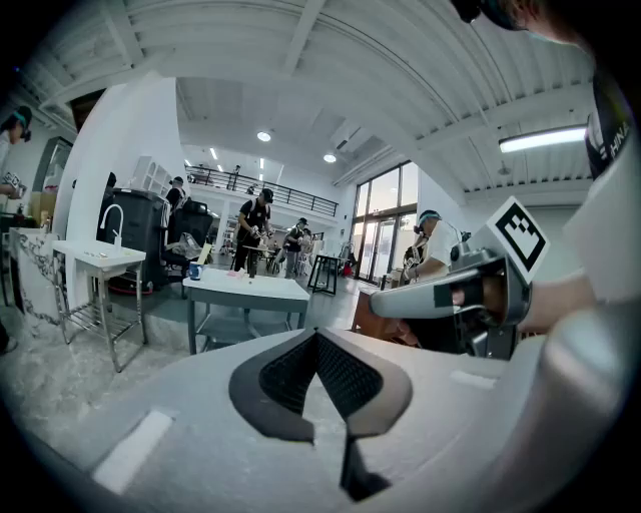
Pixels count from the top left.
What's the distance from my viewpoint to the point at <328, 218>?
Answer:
22.7 ft
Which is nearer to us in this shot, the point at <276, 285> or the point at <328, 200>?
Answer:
the point at <276, 285>
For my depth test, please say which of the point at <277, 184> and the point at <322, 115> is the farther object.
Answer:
the point at <277, 184>
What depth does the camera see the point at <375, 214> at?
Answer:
17.8 ft
